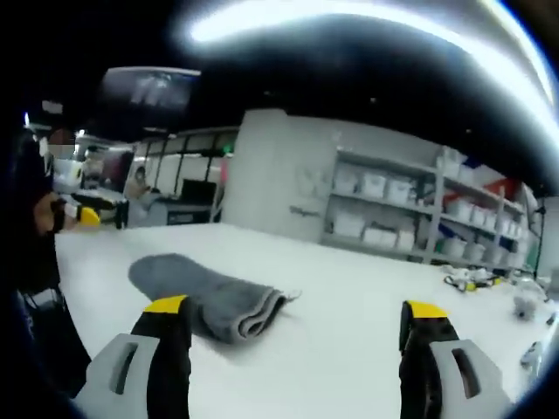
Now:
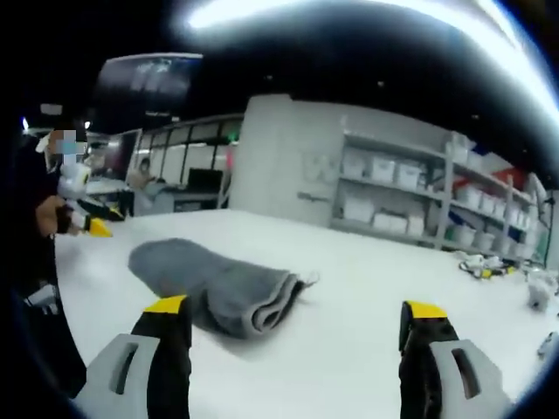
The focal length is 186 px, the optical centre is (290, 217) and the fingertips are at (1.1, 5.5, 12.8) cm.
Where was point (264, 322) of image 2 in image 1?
[248, 330]
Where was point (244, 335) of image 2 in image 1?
[231, 340]
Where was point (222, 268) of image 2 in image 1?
[213, 283]
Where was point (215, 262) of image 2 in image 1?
[207, 277]
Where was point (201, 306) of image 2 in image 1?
[197, 316]
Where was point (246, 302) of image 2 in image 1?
[234, 313]
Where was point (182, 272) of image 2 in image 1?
[179, 285]
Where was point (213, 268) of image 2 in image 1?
[206, 283]
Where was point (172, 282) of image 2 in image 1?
[170, 292]
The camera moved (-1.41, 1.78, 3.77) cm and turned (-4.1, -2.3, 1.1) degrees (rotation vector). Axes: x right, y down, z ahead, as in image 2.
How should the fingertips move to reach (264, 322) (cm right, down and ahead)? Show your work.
Same point in image 1: (248, 330)
Lens distortion: too large to triangulate
Depth ≈ 20.6 cm
Right of the camera ≈ -3.4 cm
Down from the camera ≈ 13.2 cm
Offset = (right, down, depth) − fingertips = (-3.4, 13.2, 20.6) − (1.1, 5.5, 12.8) = (-4.5, 7.7, 7.8) cm
Between the fingers? no
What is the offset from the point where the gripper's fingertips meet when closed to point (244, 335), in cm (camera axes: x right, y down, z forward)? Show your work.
Same point in image 1: (231, 340)
Lens distortion: too large to triangulate
Depth ≈ 18.1 cm
Right of the camera ≈ -5.5 cm
Down from the camera ≈ 13.8 cm
Offset = (right, down, depth) − fingertips = (-5.5, 13.8, 18.1) − (1.1, 5.5, 12.8) = (-6.6, 8.3, 5.3) cm
Between the fingers? no
